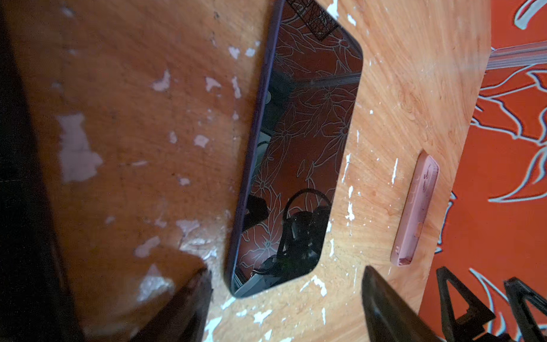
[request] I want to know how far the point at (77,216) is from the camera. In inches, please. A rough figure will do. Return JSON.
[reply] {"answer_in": 3}
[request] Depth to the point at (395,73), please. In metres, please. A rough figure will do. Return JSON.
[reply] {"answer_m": 0.18}
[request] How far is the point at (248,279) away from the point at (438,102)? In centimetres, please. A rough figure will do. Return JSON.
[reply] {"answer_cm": 34}
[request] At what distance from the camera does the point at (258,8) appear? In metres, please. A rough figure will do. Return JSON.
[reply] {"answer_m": 0.09}
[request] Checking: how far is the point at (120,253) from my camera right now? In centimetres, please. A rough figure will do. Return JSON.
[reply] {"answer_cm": 8}
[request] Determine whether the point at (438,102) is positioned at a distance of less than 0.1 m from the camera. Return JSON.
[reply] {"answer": false}
